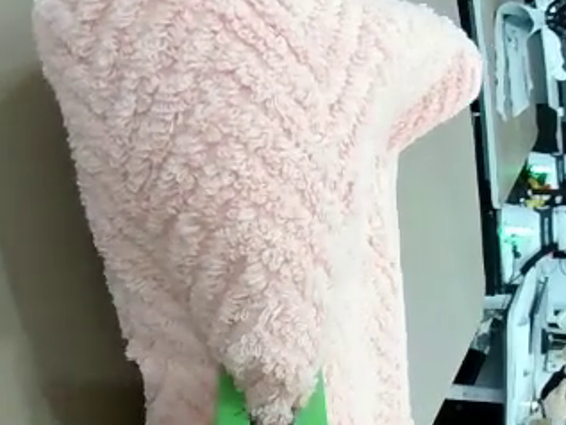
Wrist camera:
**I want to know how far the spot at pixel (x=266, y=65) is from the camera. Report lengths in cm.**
about 14 cm

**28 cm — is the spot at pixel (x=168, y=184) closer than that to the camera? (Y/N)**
Y

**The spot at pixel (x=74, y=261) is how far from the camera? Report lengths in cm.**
about 19 cm

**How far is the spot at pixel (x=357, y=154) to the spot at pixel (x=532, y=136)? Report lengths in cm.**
about 238 cm

